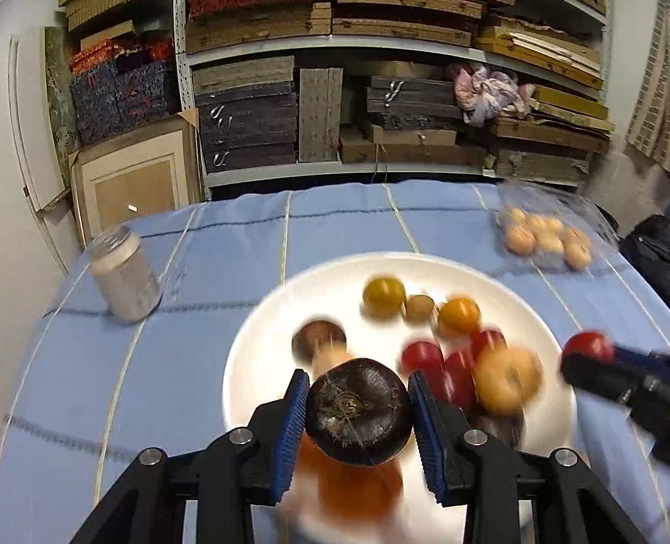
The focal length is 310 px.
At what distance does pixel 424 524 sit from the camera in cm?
13.1

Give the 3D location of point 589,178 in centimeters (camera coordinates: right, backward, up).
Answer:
(135.3, -121.9, 55.4)

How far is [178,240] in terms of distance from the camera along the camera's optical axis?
408 mm

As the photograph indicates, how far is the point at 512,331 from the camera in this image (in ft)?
0.776

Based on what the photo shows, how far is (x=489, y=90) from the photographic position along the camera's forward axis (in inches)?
37.68

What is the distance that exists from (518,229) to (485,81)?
1001mm

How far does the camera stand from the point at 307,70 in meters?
0.995

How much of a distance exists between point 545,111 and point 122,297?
145.2cm

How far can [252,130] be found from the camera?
110.4cm

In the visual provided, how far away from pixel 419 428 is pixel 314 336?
0.146 metres

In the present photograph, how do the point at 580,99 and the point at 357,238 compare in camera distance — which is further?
the point at 580,99

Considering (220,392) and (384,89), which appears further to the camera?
(384,89)

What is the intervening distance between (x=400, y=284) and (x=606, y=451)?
0.240m

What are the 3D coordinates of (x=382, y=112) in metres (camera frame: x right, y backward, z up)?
(0.170, -1.083, 0.621)

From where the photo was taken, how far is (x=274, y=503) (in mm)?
61

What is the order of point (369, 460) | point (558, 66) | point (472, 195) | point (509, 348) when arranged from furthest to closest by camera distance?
point (558, 66)
point (472, 195)
point (509, 348)
point (369, 460)

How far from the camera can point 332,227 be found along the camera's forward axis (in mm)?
411
